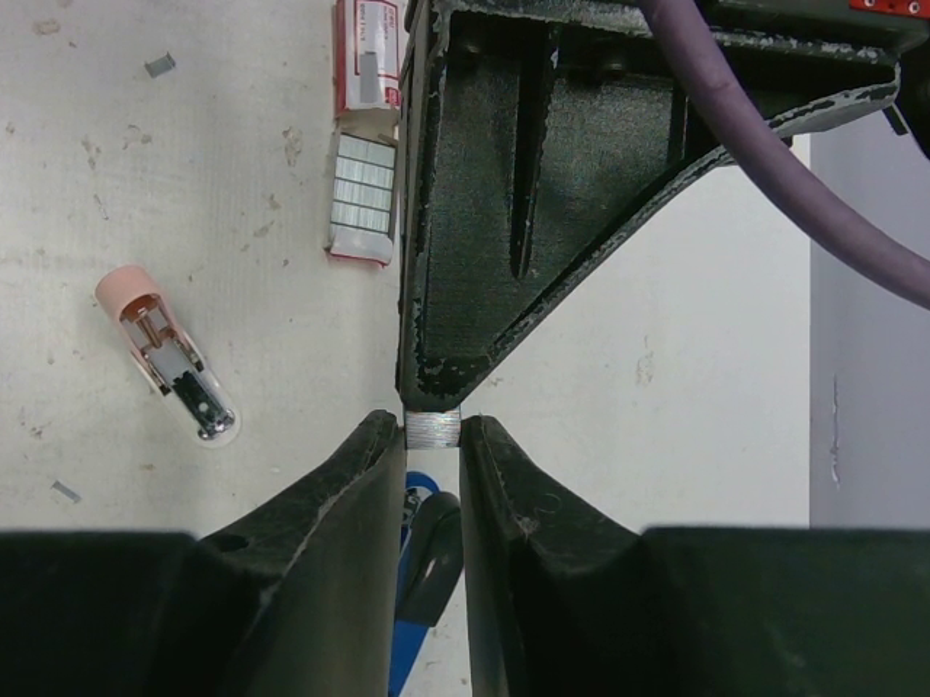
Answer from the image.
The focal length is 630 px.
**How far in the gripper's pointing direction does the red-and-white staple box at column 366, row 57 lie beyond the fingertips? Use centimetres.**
26.4

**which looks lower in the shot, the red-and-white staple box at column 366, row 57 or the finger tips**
the finger tips

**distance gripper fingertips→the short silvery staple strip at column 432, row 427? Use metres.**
0.012

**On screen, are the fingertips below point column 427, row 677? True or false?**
false

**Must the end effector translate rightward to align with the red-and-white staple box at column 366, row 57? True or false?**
false

